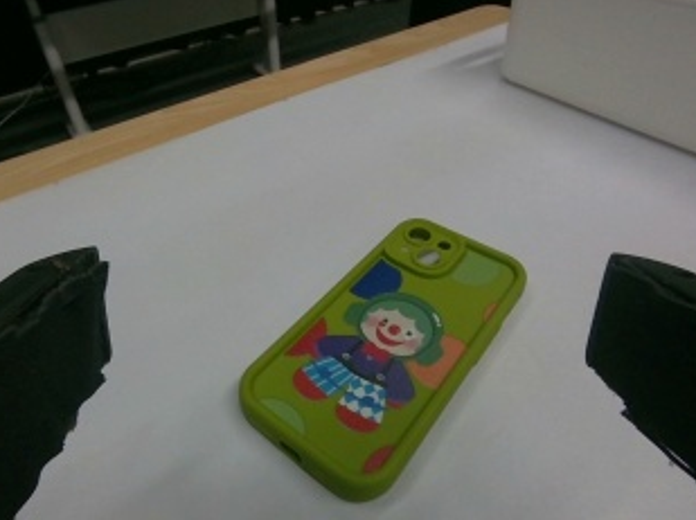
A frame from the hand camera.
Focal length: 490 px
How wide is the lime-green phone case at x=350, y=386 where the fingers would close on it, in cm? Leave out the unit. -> 7.3
